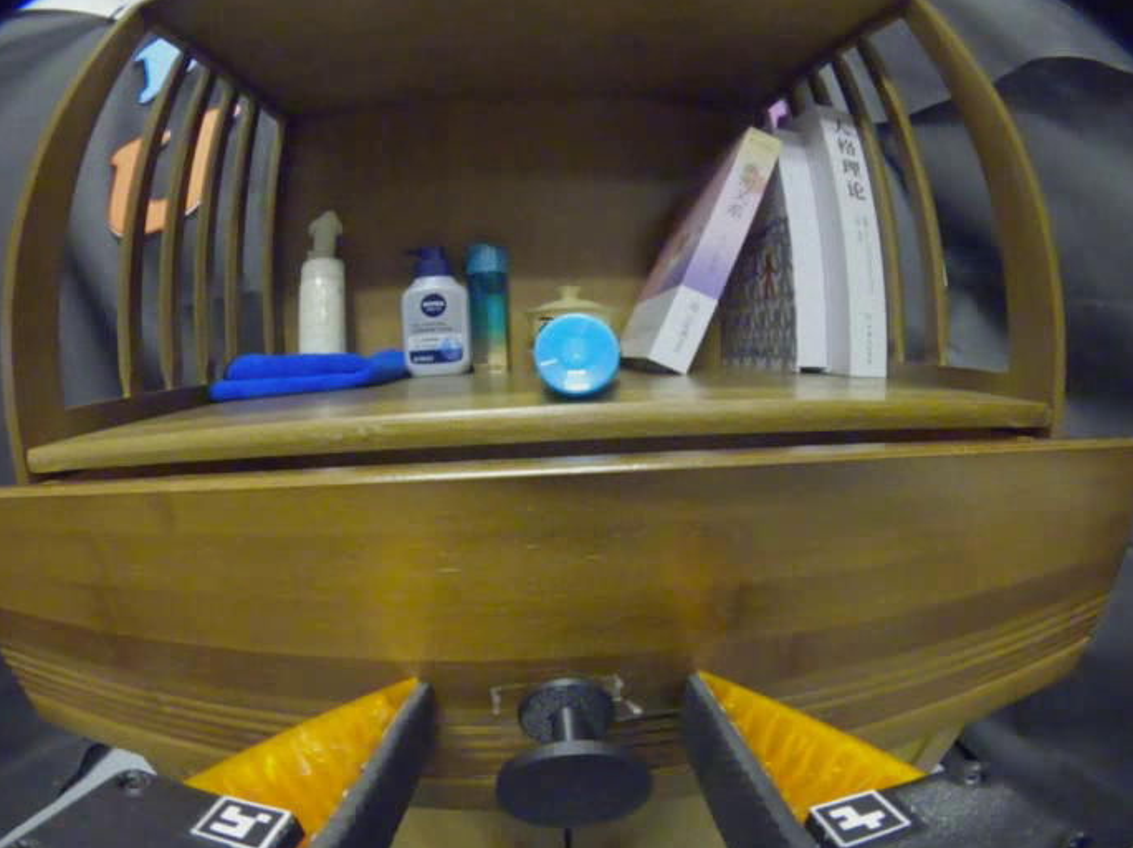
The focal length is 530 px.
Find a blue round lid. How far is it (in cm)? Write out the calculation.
Position in the image: (574, 344)
Edge pixels: (533, 354), (619, 354)
Span in pixels = 619 - 533 = 86 px
True span ~ 3.0 cm
Distance = focal length * true span / span in pixels = 530 * 3.0 / 86 = 18.5 cm
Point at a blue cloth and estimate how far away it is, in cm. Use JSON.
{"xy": [265, 374], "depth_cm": 35.9}
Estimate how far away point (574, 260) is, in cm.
49.2
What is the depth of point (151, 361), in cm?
28.1
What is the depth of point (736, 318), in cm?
47.4
